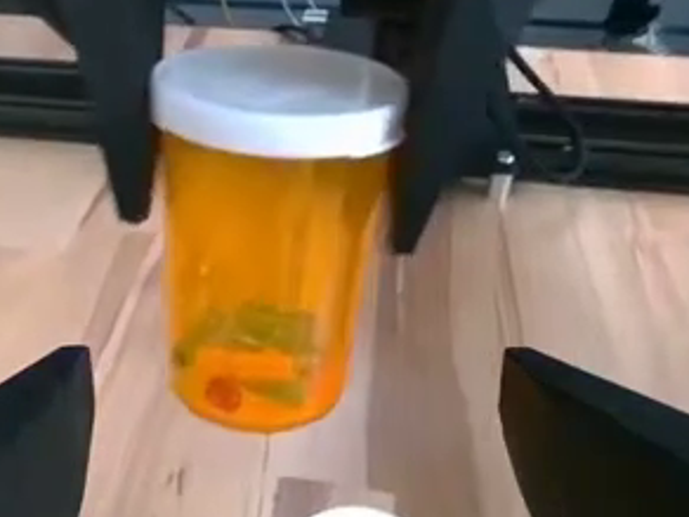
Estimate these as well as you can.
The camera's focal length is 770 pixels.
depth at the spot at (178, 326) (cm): 14.5
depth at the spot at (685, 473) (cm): 7.5
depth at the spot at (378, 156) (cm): 13.1
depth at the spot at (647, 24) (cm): 259.0
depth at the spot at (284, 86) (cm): 13.1
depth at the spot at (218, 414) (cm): 14.7
